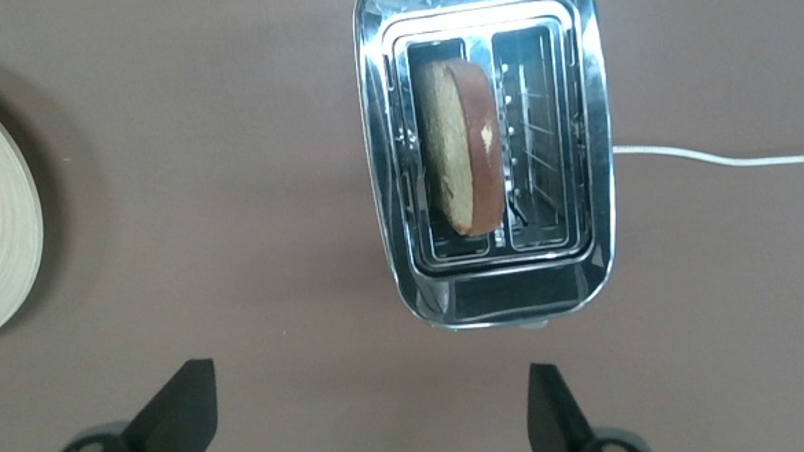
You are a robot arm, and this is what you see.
I need to center on the bread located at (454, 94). Shift left or right?
Answer:
Right.
Could you tell me how far to the left or right the toaster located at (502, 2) is from the fingers, in metres?
Answer:
Right: 0.066 m.
In camera terms, does the TCP go up or down to point at the toaster?
Answer:
Up.
What distance is the bread from the camera at, in metres?
Answer:
Roughly 0.293 m.
How much more must the gripper move forward for its fingers to be level with the toaster, in metres?
Answer:
Roughly 0.172 m.
in my own camera frame should I move up or down so I'm pointing straight at the bread
Answer:
Up.
